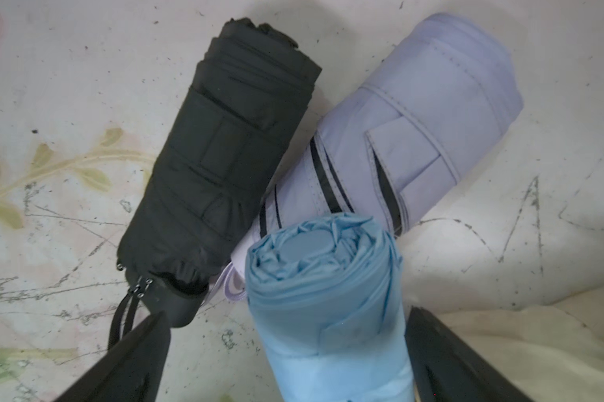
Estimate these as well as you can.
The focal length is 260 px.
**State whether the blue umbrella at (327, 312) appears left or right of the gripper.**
Right, judging by the image.

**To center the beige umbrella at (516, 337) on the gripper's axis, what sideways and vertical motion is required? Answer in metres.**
The in-plane displacement from the gripper axis to the beige umbrella at (516, 337) amounts to 0.107 metres right and 0.029 metres down.

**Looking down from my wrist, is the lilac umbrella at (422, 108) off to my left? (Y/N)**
N

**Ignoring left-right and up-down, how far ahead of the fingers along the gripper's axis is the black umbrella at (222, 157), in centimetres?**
About 5.2 centimetres along the axis.

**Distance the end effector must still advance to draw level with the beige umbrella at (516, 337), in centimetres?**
1.7 centimetres.

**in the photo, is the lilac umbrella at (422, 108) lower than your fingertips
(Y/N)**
N.

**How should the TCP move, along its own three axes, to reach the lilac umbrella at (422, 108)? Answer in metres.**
In gripper coordinates, the offset from the fingertips to the lilac umbrella at (422, 108) is 0.059 metres right, 0.061 metres up and 0.054 metres forward.

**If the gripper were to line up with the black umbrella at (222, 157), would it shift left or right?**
Left, judging by the image.

